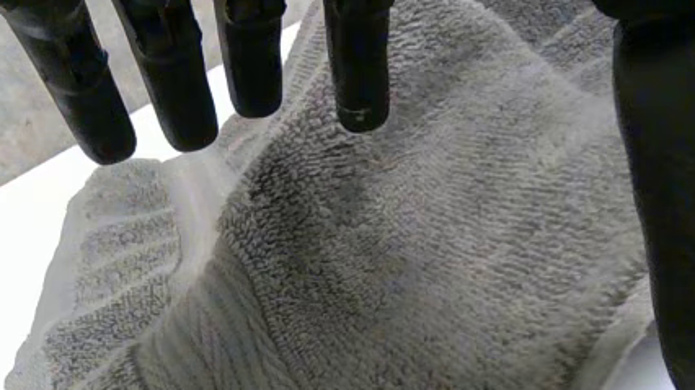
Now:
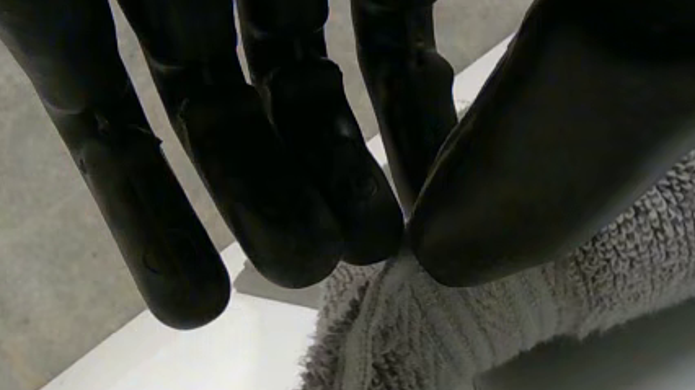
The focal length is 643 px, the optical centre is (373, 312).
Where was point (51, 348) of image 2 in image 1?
out of view
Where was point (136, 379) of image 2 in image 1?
out of view
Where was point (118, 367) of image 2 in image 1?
out of view
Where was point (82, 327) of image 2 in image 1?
out of view
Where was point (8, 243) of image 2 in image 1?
out of view
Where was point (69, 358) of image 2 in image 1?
out of view
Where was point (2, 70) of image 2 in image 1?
out of view
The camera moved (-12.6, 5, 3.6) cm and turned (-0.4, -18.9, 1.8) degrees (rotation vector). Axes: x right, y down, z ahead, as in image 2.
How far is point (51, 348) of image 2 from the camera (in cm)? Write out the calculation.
In image 1: out of view, so can't triangulate
Estimated depth ≈ 58.4 cm
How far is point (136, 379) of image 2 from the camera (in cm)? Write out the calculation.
In image 1: out of view, so can't triangulate
Estimated depth ≈ 46.9 cm
